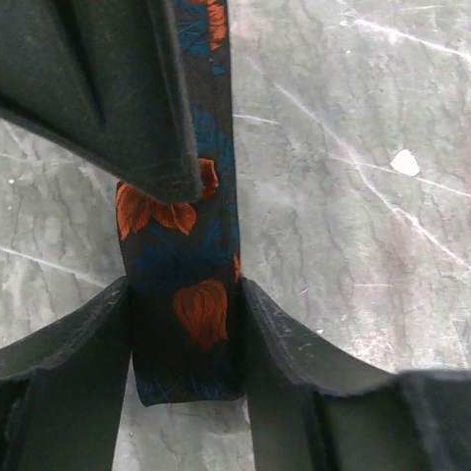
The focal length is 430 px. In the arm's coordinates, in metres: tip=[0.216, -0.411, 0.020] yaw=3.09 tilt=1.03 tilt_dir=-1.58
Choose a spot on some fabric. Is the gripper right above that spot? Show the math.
Fabric: pixel (179, 237)
Going straight down, the gripper lands at: (187, 287)
Error right in the image ≈ -0.001 m
Error up in the image ≈ 0.015 m
Image right, in the arm's axes = (cos(yaw), sin(yaw)) = (cos(3.09), sin(3.09)) = (-0.999, 0.052)
Image up, in the arm's axes = (-sin(yaw), cos(yaw)) = (-0.052, -0.999)
Move = error right * image right + error up * image up = -0.001 * (-0.999, 0.052) + 0.015 * (-0.052, -0.999) = (0.000, -0.015) m
Target = tip + move = (0.216, -0.411) + (0.000, -0.015) = (0.216, -0.426) m
Distance to move = sqrt(0.000^2 + (-0.015)^2) = 0.015 m
Lined up (within 0.02 m)? 0.015 < 0.02, so yes
